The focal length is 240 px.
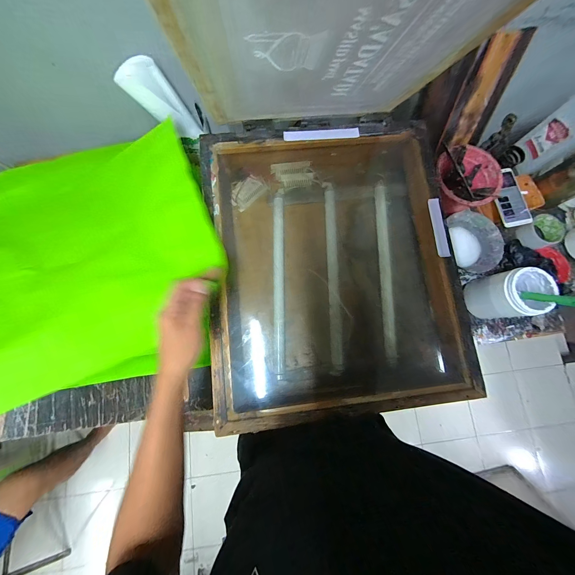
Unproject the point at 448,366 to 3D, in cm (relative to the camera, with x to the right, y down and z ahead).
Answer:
(33.8, 16.6, 50.9)

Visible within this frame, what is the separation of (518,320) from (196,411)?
2.747 feet

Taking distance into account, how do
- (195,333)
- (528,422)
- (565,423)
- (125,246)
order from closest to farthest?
1. (195,333)
2. (125,246)
3. (565,423)
4. (528,422)

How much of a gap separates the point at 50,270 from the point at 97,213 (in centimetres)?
13.9

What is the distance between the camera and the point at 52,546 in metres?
1.203

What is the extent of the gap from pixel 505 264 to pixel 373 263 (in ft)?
1.163

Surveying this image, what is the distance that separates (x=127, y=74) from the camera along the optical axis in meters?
0.447

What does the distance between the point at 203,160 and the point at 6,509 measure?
4.098ft

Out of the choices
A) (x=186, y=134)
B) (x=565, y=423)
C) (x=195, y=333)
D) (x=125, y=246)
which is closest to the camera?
(x=195, y=333)

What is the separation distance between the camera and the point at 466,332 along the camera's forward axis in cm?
47.6

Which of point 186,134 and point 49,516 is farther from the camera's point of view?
point 49,516

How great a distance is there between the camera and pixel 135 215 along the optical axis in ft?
1.625

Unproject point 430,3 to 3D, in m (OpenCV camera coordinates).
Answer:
(0.129, -0.256, 0.218)

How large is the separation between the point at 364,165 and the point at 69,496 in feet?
6.769

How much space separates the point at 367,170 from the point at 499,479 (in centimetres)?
155.2

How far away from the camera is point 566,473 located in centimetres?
123.2

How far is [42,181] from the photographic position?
1.675 feet

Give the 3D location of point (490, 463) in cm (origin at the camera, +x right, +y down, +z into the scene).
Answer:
(101.3, 88.0, 121.0)

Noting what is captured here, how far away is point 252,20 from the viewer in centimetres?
22.0

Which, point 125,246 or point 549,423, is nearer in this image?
point 125,246

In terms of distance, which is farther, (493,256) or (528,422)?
(528,422)

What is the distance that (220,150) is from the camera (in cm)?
51.4

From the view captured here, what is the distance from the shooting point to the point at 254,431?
42.3cm
